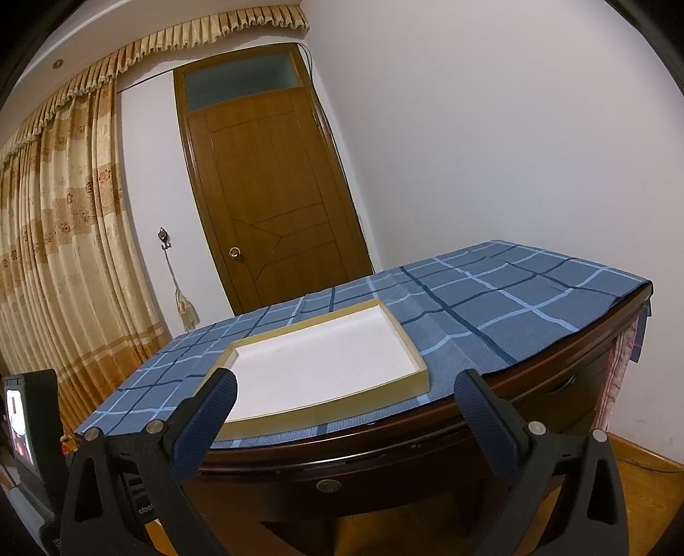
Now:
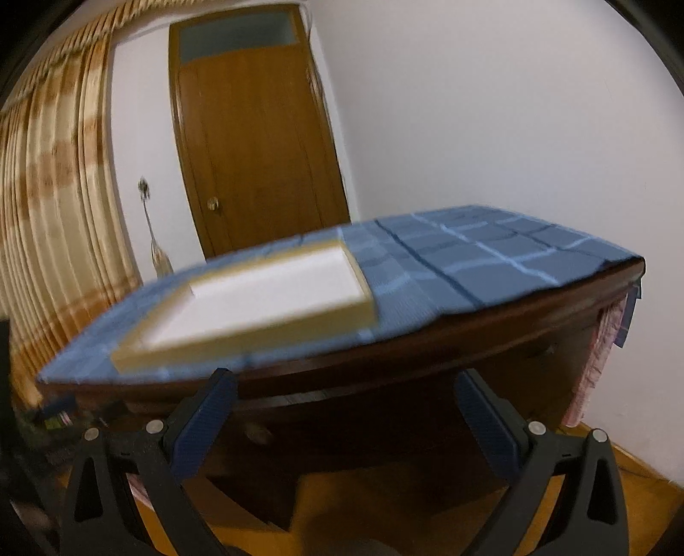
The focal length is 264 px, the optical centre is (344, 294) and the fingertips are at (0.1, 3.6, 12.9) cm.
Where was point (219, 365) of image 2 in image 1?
[295, 433]
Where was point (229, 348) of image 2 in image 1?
[303, 418]
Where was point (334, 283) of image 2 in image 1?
[381, 347]
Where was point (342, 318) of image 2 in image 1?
[402, 386]
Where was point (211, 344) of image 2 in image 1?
[284, 416]
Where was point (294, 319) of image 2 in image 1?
[362, 390]
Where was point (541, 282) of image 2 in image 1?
[562, 330]
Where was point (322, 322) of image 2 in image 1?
[384, 391]
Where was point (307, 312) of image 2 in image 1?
[372, 385]
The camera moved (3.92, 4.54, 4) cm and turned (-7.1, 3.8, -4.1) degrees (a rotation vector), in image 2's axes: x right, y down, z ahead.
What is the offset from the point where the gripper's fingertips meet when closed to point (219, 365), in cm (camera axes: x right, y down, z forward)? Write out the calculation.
In image 1: (295, 433)
Lens distortion: too large to triangulate
Estimated depth ≈ 23.2 cm
Right of the camera ≈ -12.3 cm
Down from the camera ≈ 6.9 cm
Offset = (right, down, depth) − fingertips = (-12.3, 6.9, 23.2) − (0.1, 3.6, 12.9) = (-12.4, 3.3, 10.3) cm
Would the fingertips close on that exact spot? no
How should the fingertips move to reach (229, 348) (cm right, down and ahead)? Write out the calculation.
In image 1: (303, 418)
Lens distortion: too large to triangulate
Estimated depth ≈ 23.6 cm
Right of the camera ≈ -11.2 cm
Down from the camera ≈ 5.3 cm
Offset = (right, down, depth) − fingertips = (-11.2, 5.3, 23.6) − (0.1, 3.6, 12.9) = (-11.3, 1.7, 10.7) cm
Would the fingertips close on that exact spot? no
